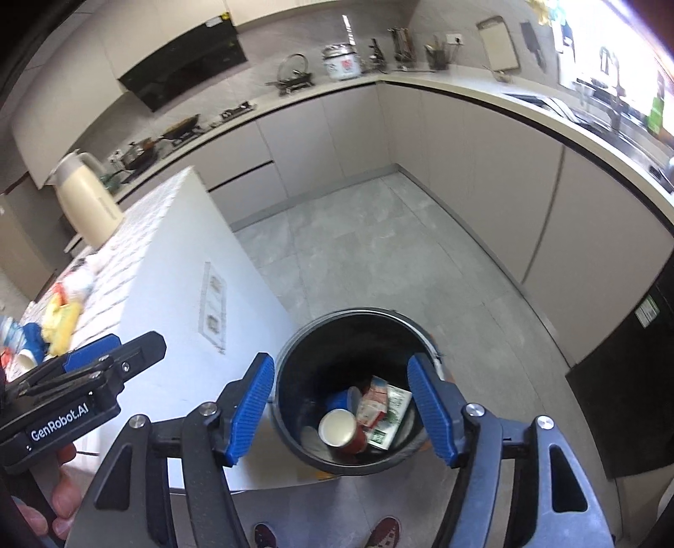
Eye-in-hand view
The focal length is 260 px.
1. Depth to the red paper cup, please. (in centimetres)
39.8
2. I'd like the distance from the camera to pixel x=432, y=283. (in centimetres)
119.7
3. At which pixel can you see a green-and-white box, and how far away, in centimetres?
x=389, y=421, 45.1 centimetres
